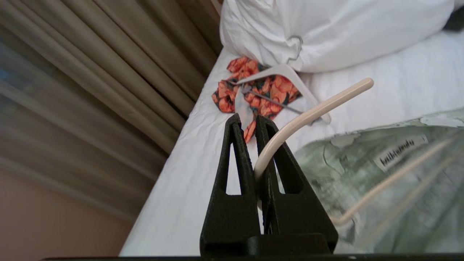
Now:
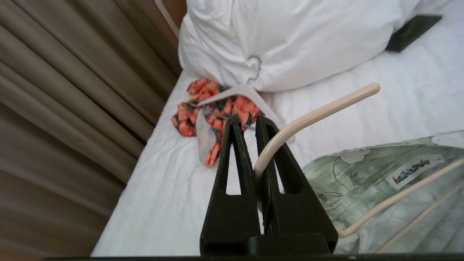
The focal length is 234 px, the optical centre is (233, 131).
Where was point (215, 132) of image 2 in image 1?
[253, 110]
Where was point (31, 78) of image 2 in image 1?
[90, 54]
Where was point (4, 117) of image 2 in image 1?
[70, 89]
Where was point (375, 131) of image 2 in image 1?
[416, 117]
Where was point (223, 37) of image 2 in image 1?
[265, 16]
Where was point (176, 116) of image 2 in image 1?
[216, 93]
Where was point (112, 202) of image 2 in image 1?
[157, 168]
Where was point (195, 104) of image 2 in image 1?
[235, 82]
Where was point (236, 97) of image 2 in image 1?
[275, 77]
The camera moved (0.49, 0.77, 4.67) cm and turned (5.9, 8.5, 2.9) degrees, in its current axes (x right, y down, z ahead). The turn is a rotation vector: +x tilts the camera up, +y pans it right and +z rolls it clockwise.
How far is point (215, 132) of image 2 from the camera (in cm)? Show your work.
In image 1: (253, 110)
Lens distortion: small
With the camera's turn undone = (253, 110) rotated by (-5.9, -8.5, -2.9) degrees = (218, 134)
Disparity in x = 218 - 215 = 3 px, too small to triangulate
Estimated depth ≈ 79.1 cm
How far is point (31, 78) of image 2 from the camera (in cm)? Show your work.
In image 1: (90, 54)
Lens distortion: small
With the camera's turn undone = (90, 54) rotated by (-5.9, -8.5, -2.9) degrees = (39, 82)
Disparity in x = 39 - 31 = 8 px, too small to triangulate
Estimated depth ≈ 115.9 cm
